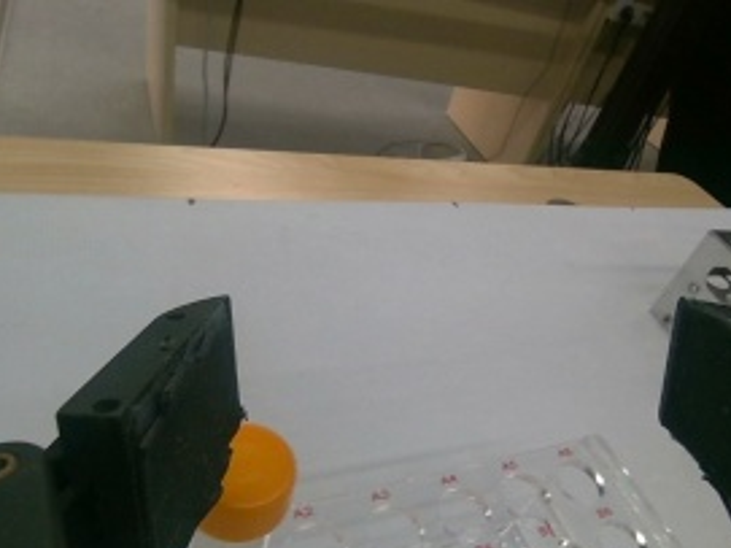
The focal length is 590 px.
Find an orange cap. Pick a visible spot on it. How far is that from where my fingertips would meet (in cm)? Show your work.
Where the fingertips would meet: at (440, 362), depth: about 11.4 cm
Orange cap: at (249, 508), depth: about 10.2 cm
Ahead = object depth - fingertip depth = 10.2 - 11.4 = -1.2 cm
Right of the fingertips: about -3.4 cm
Down from the fingertips: about 2.5 cm
Total distance = sqrt(ahead^2 + right^2 + down^2) = sqrt((-1.2)^2 + (-3.4)^2 + 2.5^2) = 4.4 cm
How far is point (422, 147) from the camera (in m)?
2.137
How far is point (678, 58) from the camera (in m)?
1.399
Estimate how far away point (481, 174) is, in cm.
56.1
